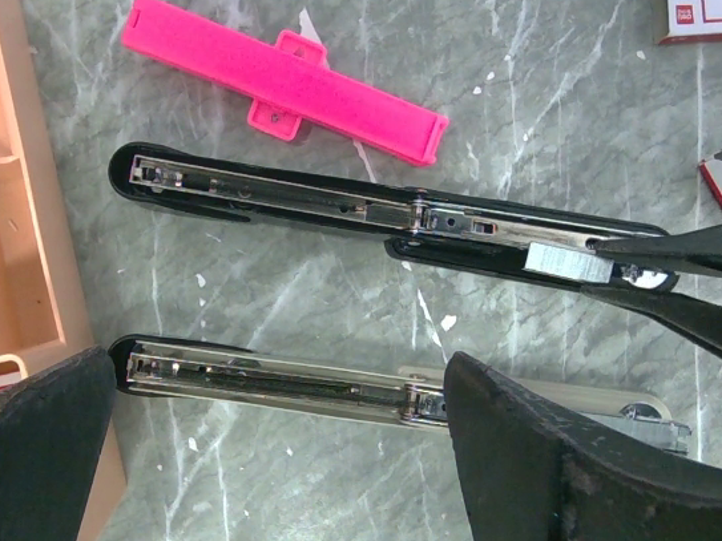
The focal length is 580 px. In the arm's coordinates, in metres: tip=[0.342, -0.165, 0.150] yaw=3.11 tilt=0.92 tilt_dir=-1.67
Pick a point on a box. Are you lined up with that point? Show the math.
Box: pixel (714, 3)
Going straight down, the gripper lands at: (265, 334)
Offset right in the picture ≈ 0.232 m
Offset up in the picture ≈ 0.174 m
Picture right, in the arm's axes = (cos(yaw), sin(yaw)) = (cos(3.11), sin(3.11)) = (-1.000, 0.032)
Picture up, in the arm's axes = (-sin(yaw), cos(yaw)) = (-0.032, -1.000)
Move = offset right · picture right + offset up · picture up = 0.232 · (-1.000, 0.032) + 0.174 · (-0.032, -1.000) = (-0.238, -0.167) m
New position = tip + move = (0.342, -0.165) + (-0.238, -0.167) = (0.104, -0.332) m
Distance to move = √((-0.238)² + (-0.167)²) = 0.291 m
Lined up (within 0.02 m)? 0.291 ≥ 0.02, so no
